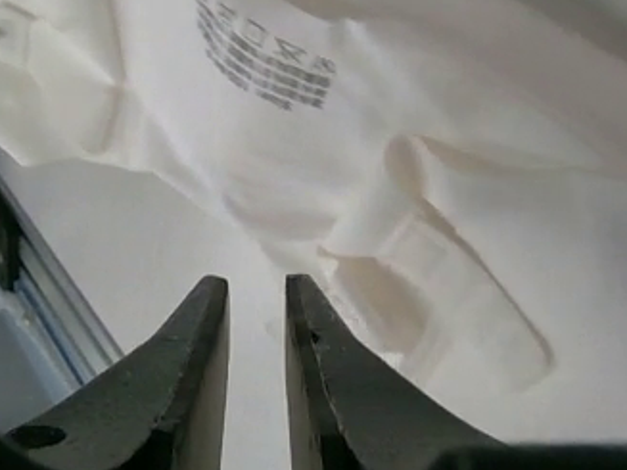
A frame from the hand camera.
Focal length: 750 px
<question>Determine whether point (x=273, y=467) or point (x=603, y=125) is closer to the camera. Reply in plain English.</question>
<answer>Between point (x=273, y=467) and point (x=603, y=125), the one that comes first in depth is point (x=603, y=125).</answer>
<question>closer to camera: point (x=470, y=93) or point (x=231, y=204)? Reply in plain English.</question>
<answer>Of point (x=470, y=93) and point (x=231, y=204), the shallower in depth is point (x=470, y=93).</answer>
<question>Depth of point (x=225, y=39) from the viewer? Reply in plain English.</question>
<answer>Measured from the camera, point (x=225, y=39) is 176 mm away.</answer>
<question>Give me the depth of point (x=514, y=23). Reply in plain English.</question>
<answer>The camera's distance to point (x=514, y=23) comes out to 162 mm.</answer>
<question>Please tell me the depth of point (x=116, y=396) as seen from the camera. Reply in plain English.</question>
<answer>The distance between the lens and point (x=116, y=396) is 86 mm.</answer>
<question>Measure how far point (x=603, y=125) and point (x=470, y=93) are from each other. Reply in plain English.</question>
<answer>The estimated distance from point (x=470, y=93) to point (x=603, y=125) is 26 mm.</answer>
